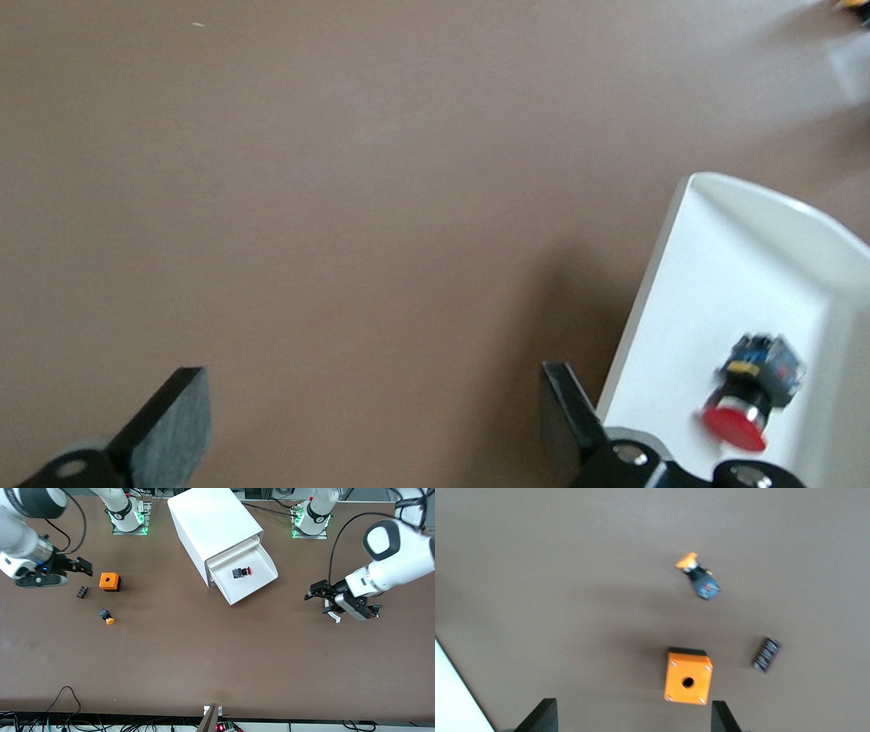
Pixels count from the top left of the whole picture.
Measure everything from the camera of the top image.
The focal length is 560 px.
Hey, is the drawer at (711, 291) within 63 cm of your fingertips right now?
[a] No
[b] Yes
[b]
